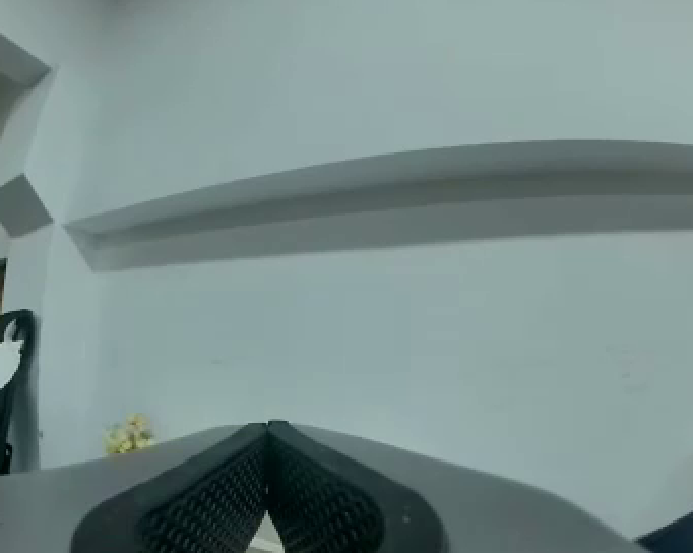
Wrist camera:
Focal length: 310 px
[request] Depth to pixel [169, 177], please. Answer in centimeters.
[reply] 68.4
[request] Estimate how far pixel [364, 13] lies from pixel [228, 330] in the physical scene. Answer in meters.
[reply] 0.921
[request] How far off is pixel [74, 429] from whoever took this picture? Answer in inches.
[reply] 28.0
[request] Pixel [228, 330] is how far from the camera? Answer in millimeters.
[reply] 761
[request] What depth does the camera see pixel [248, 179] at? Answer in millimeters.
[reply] 655
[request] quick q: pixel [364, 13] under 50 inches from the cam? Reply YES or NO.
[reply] YES.
